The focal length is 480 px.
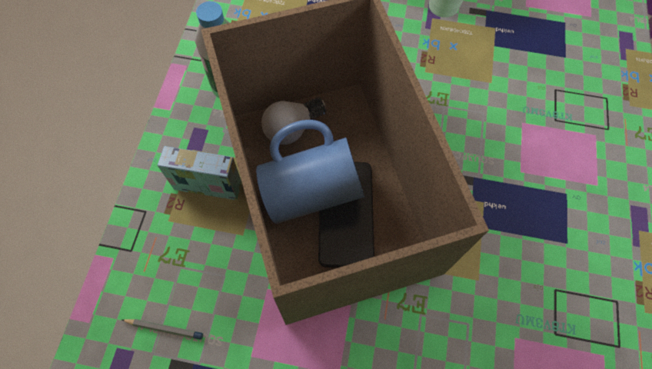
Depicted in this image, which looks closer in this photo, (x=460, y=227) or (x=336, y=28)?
(x=460, y=227)

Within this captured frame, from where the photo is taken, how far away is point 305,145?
2.149 feet

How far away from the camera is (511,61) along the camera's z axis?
2.365 ft

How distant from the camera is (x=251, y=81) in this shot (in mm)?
615

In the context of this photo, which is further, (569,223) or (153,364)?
(569,223)

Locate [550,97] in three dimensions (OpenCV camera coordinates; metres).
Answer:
(0.324, -0.126, 0.696)

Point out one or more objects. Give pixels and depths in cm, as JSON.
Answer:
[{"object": "bulb", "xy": [290, 114], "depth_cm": 61.1}, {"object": "pencil", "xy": [164, 328], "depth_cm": 55.2}, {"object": "phone", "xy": [348, 227], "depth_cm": 60.0}, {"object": "mug", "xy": [307, 176], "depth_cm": 54.2}]

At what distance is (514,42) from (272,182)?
449 millimetres

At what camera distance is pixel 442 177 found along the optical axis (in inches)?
19.12

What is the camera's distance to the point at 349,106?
0.681 metres

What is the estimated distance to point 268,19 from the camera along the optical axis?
20.79 inches

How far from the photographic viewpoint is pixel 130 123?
1.732 meters

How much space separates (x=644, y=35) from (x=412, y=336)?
0.591 meters

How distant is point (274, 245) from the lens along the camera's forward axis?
59.8cm

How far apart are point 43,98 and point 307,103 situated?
1530mm

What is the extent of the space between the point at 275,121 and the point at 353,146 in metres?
0.114

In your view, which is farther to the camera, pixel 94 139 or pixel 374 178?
pixel 94 139

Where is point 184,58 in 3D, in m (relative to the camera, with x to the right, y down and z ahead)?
(-0.208, -0.187, 0.714)
